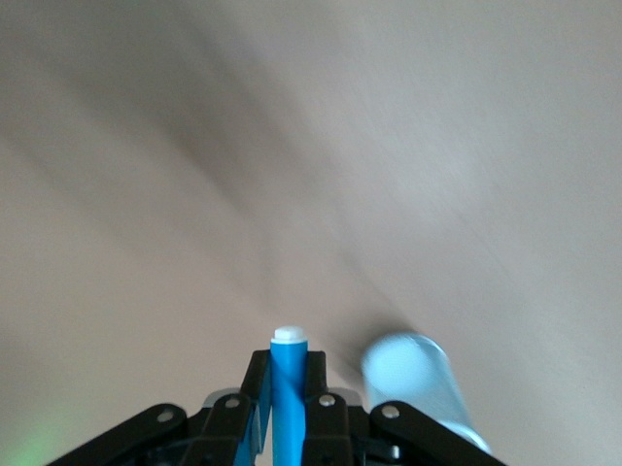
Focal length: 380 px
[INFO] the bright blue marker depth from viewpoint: 0.15 m
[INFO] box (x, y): no box in view
